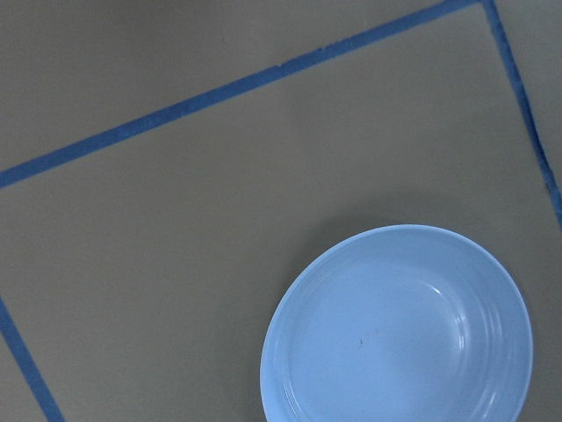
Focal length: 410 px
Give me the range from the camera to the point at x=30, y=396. 27.5 cm
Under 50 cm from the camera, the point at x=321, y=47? Yes
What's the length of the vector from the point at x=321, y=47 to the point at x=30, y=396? 31.4 cm
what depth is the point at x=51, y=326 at 27.5 cm
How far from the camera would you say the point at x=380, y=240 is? 28.8 cm
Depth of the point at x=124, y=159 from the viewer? 27.5 cm
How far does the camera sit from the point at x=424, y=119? 30.7 cm
